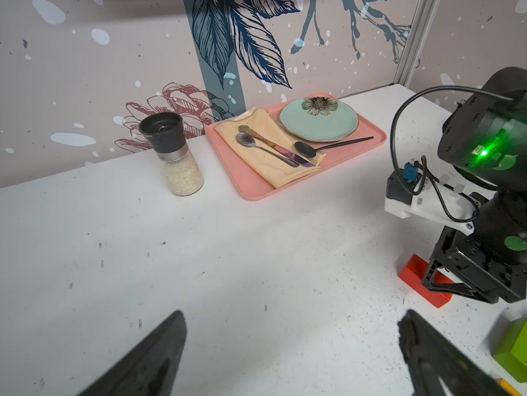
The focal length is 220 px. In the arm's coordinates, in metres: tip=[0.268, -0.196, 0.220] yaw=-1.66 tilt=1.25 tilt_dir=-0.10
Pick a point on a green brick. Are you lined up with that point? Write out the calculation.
Green brick: at (525, 349)
Where the gripper would land if lowered straight down: (286, 386)
Error right in the image ≈ 0.264 m
Error up in the image ≈ 0.027 m
Image right, in the arm's axes = (cos(yaw), sin(yaw)) = (cos(-1.66), sin(-1.66)) = (-0.089, -0.996)
Image up, in the arm's axes = (-sin(yaw), cos(yaw)) = (0.996, -0.089)
Move = error right × image right + error up × image up = 0.264 × (-0.089, -0.996) + 0.027 × (0.996, -0.089) = (0.003, -0.265) m
Target = tip + move = (0.268, -0.196) + (0.003, -0.265) = (0.271, -0.461) m
Length of the move = √(0.003² + (-0.265)²) = 0.265 m
Lined up (within 0.02 m)? 0.265 ≥ 0.02, so no
